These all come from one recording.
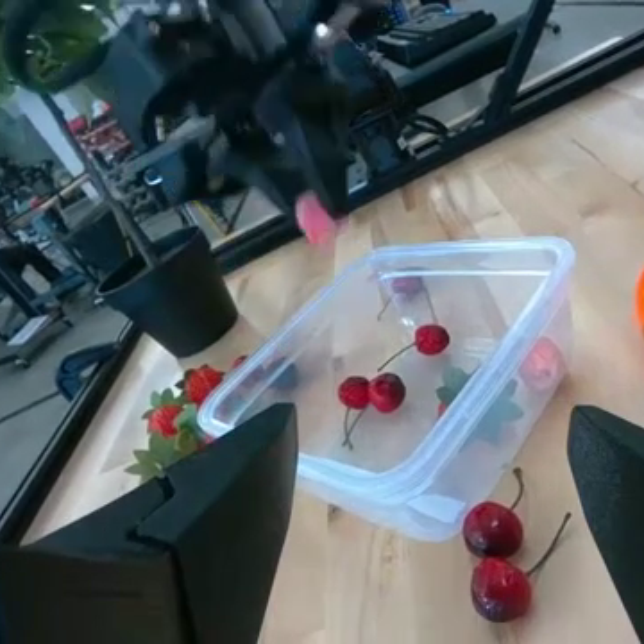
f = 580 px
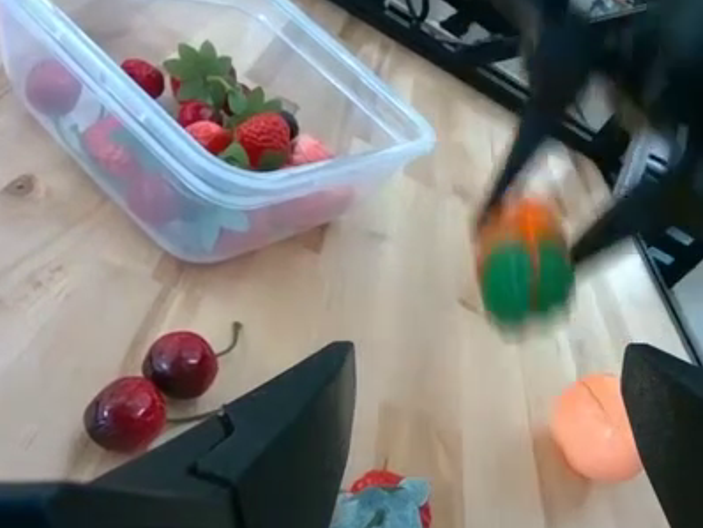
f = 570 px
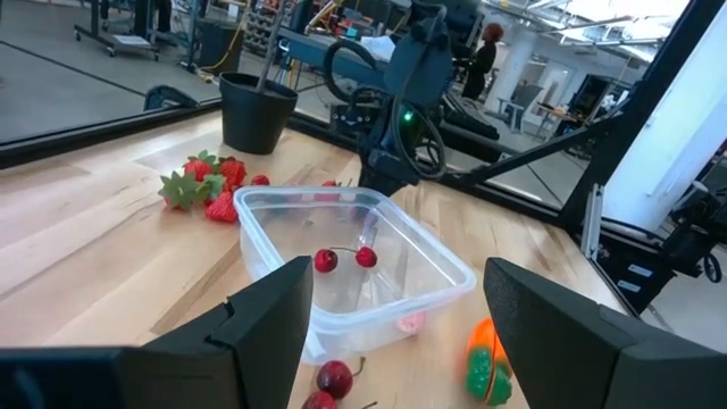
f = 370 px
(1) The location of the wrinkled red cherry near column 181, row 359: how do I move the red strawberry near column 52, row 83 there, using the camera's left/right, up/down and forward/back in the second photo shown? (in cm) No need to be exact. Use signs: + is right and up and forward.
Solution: (7, -11, -4)
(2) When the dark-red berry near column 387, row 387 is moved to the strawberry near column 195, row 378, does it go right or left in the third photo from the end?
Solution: left
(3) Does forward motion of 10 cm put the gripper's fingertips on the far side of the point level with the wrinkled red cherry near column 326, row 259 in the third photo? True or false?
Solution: false
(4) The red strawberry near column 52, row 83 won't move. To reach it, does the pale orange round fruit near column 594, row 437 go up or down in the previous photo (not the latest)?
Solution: up
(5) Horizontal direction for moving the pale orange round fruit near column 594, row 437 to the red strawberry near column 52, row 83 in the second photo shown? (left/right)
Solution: left
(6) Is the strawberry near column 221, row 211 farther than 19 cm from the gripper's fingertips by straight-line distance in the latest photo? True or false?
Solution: true
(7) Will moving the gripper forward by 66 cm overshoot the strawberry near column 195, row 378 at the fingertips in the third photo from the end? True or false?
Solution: true
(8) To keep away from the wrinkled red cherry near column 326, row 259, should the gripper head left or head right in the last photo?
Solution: right
